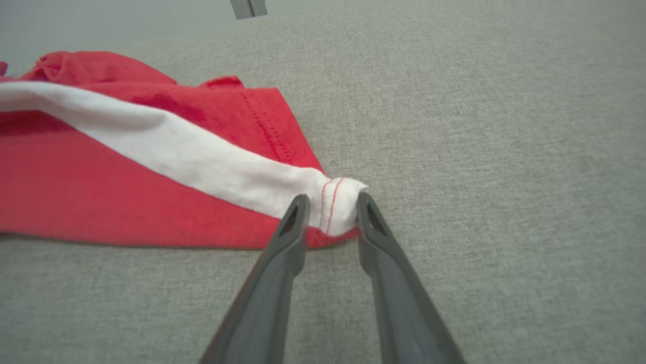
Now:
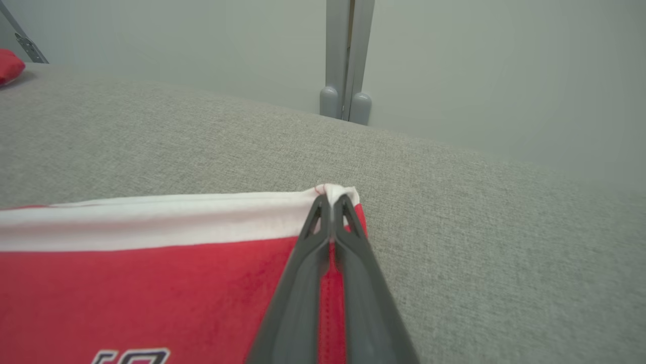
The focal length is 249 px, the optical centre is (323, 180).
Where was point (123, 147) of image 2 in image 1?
[122, 51]
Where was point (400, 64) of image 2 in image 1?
out of view
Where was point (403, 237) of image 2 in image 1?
[289, 22]
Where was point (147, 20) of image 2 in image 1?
[89, 32]
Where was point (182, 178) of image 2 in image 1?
[164, 45]
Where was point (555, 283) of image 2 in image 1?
[367, 11]
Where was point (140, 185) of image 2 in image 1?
[141, 53]
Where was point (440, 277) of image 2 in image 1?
[307, 24]
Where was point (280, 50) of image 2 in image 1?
[205, 14]
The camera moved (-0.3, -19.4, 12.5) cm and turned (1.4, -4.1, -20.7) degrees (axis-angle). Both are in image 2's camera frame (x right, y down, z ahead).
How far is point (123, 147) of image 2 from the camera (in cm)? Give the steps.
Same point in image 1: (122, 51)
Lens distortion: too large to triangulate
Depth ≈ 18.0 cm
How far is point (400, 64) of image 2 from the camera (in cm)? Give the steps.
Same point in image 1: out of view, so can't triangulate
Depth ≈ 42.5 cm
